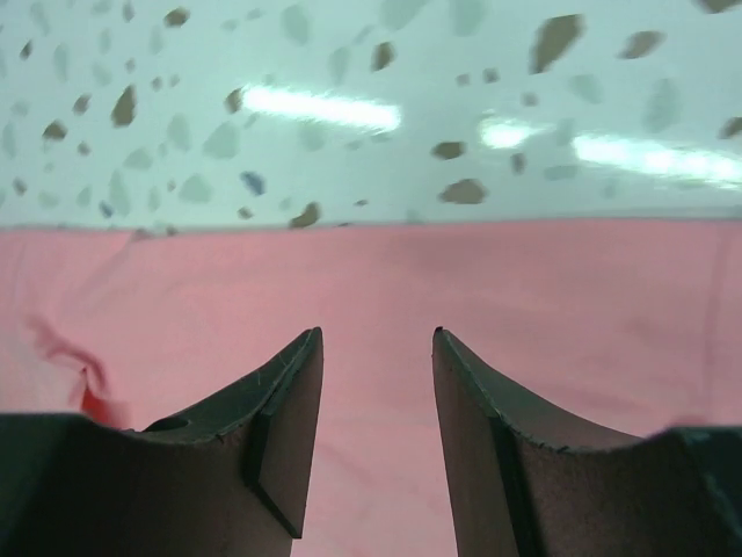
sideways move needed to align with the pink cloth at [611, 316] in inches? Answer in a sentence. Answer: With respect to the gripper tips, the lateral displacement of the pink cloth is 4 inches to the right.
